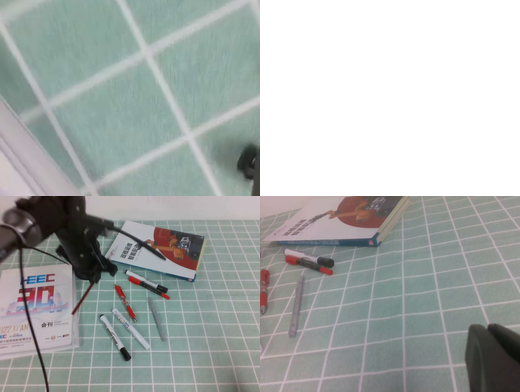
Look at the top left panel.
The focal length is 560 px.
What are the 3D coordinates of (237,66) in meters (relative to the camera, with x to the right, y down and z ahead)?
(0.045, -0.013, 0.242)

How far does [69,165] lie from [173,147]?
0.045m

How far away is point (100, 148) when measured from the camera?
0.245 meters

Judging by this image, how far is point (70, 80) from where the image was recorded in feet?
0.784

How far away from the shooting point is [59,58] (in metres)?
0.237

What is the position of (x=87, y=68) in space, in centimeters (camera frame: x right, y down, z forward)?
(-1.8, -1.2, 23.9)

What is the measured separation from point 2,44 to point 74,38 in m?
0.030

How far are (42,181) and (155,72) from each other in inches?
2.58

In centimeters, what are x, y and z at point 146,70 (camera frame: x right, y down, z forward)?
(0.7, -1.2, 24.0)

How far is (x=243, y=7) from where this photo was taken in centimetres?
23.7

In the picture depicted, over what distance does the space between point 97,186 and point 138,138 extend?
28mm

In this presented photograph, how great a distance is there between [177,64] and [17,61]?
0.068m

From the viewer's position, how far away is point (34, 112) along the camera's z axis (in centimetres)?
24.0

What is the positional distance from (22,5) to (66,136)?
0.193 feet

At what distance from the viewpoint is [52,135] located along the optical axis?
24.2 cm

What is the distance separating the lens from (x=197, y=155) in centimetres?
24.7

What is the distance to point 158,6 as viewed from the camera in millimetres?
235

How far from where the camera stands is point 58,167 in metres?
0.243
